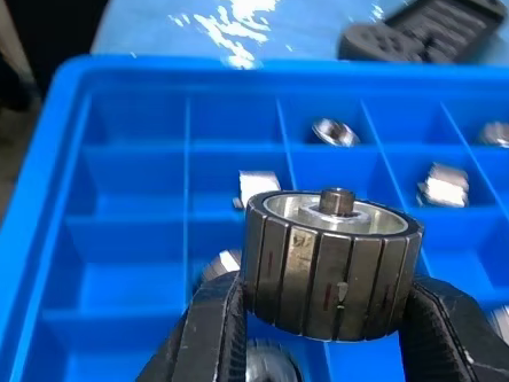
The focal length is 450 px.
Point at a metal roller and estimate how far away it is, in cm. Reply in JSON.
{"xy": [331, 265], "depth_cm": 8.2}
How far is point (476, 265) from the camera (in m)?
0.23
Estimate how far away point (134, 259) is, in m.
0.21
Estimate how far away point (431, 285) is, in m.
0.09
